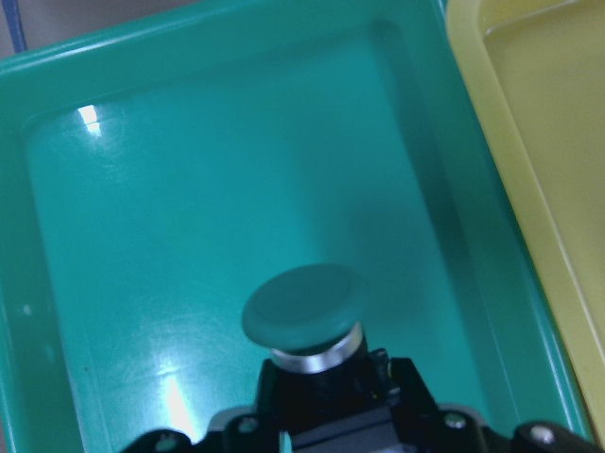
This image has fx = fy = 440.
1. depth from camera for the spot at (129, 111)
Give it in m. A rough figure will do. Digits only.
0.23
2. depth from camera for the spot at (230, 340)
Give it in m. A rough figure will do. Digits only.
0.22
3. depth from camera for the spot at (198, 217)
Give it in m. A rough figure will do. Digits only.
0.23
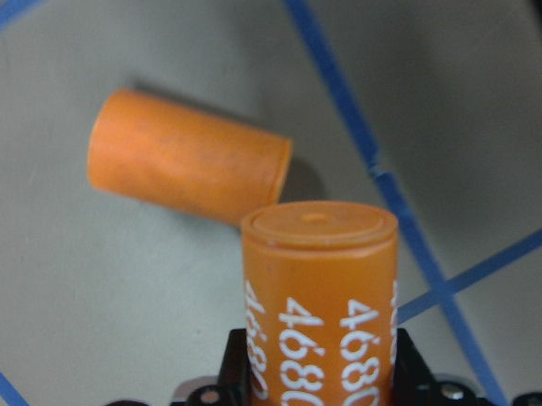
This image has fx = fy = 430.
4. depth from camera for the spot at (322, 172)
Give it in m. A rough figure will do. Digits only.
0.24
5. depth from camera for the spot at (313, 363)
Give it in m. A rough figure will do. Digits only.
0.12
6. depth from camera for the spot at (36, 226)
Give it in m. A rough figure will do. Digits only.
0.25
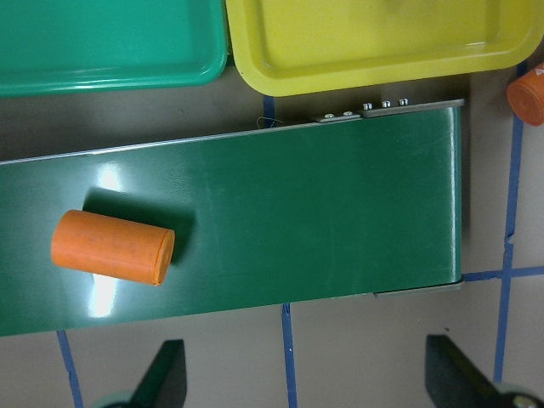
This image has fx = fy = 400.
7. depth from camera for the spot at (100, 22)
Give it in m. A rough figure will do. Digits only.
0.35
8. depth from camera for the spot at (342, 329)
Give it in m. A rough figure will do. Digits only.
0.43
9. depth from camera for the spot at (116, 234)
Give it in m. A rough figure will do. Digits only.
0.31
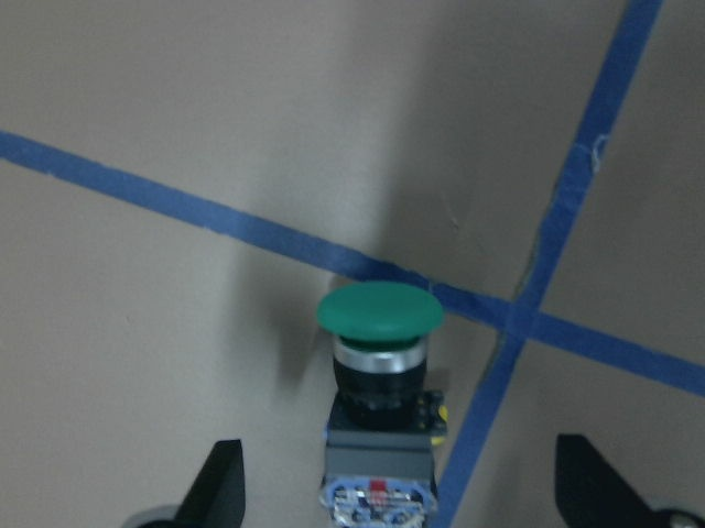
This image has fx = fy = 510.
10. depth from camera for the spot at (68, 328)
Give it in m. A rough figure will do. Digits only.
0.19
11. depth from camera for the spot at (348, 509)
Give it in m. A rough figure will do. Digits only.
0.16
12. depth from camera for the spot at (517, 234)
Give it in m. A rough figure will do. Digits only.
0.17
